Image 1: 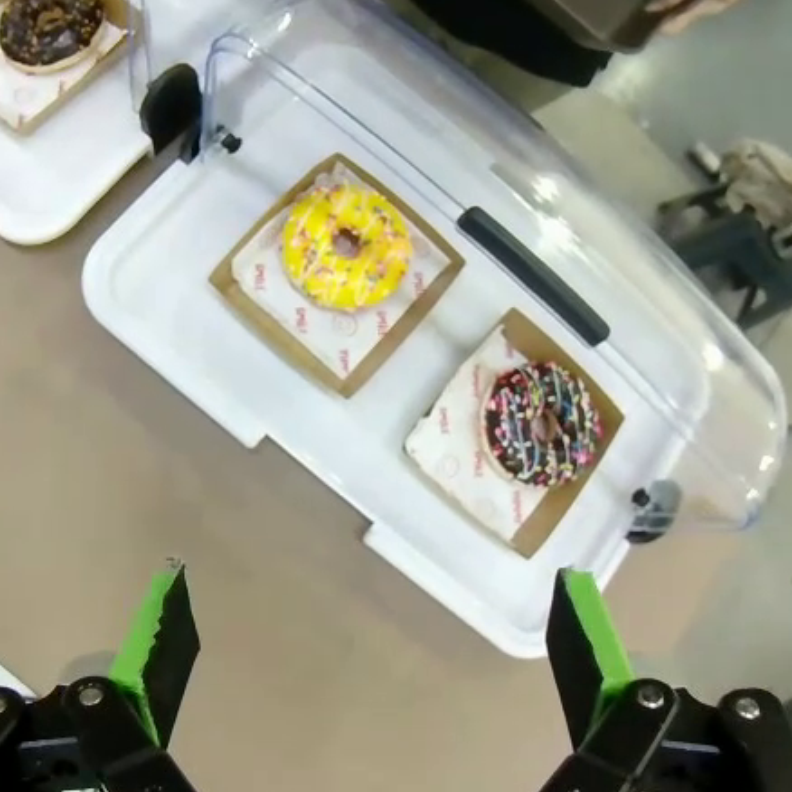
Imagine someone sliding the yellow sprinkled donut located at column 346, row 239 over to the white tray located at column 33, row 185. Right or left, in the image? left
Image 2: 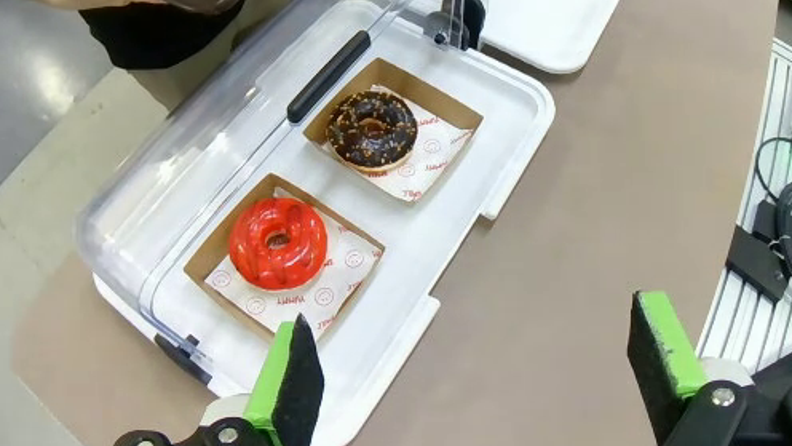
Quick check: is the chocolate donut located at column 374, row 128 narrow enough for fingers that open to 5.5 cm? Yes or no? no
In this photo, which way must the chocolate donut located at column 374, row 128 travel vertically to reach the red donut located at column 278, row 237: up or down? down
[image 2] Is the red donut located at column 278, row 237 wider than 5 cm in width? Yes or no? yes
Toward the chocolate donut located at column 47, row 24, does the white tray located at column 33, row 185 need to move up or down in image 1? up
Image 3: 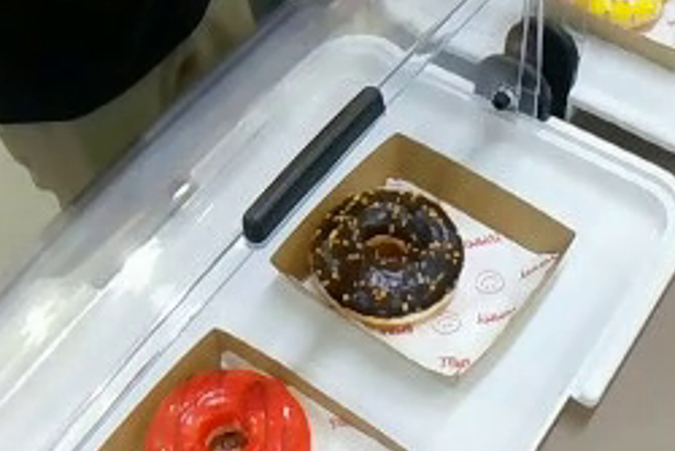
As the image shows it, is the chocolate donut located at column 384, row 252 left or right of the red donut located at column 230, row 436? right
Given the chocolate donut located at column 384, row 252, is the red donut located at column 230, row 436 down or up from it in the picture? down
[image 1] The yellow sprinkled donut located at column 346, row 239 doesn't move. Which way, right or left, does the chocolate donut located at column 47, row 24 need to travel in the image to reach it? right
